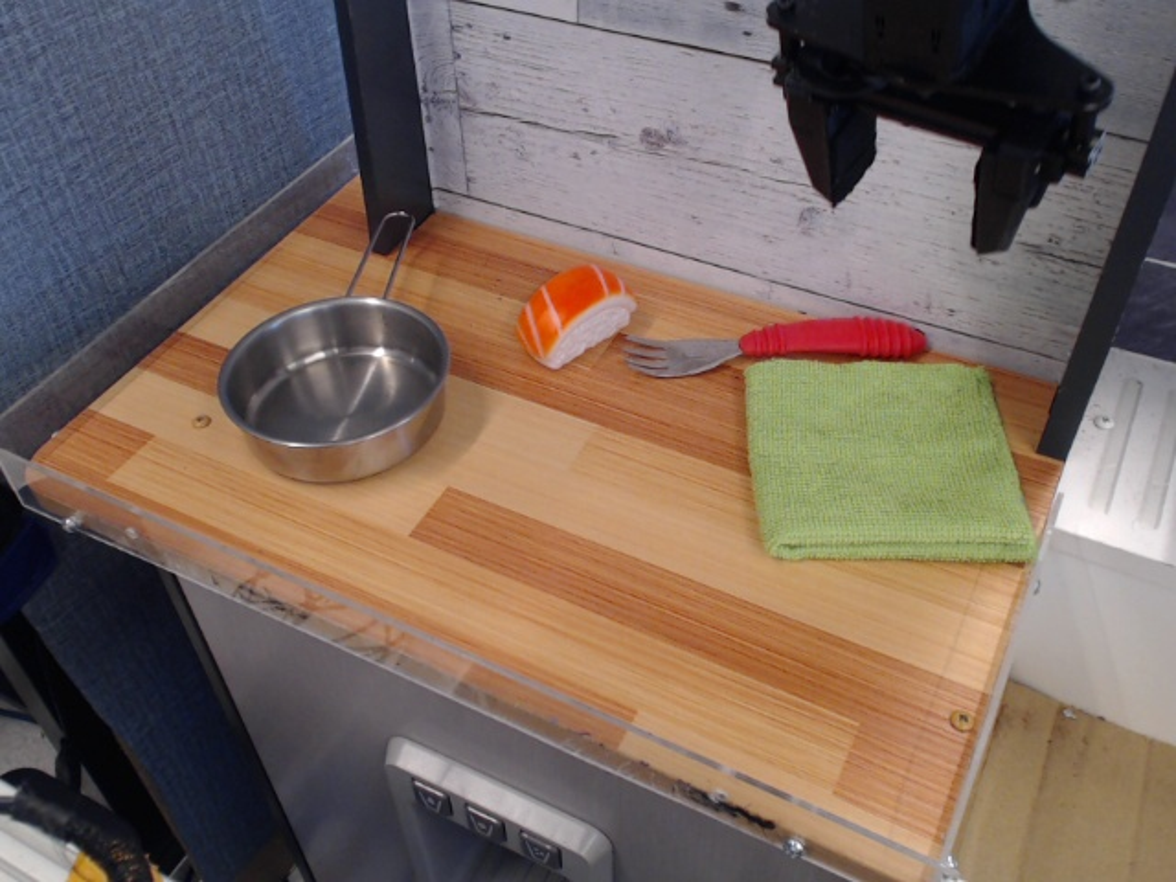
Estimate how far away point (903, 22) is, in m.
0.298
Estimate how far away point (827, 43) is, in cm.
32.5
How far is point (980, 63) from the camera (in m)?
0.306
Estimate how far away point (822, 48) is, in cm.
32.8
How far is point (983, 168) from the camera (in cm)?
31.8
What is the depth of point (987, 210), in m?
0.332
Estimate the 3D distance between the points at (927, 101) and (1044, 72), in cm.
3.7
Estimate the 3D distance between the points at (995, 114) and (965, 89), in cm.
2.0
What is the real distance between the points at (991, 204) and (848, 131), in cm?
5.6
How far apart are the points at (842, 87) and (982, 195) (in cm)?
5.4
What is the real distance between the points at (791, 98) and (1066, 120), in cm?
8.2
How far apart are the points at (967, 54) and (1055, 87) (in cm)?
2.5
